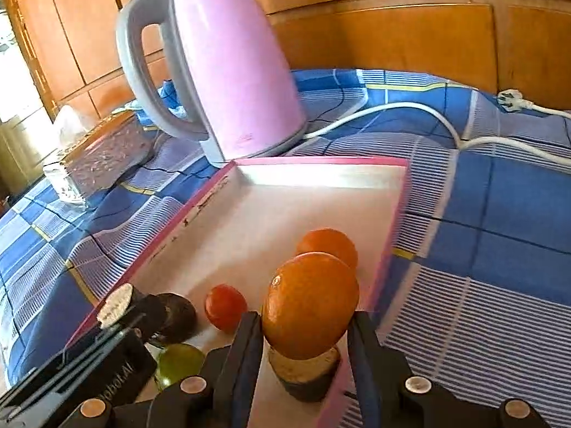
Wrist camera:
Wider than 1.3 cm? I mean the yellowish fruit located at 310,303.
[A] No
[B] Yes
B
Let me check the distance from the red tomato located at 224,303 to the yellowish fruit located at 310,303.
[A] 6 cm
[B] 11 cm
B
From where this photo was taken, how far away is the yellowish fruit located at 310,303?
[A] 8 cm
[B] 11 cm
B
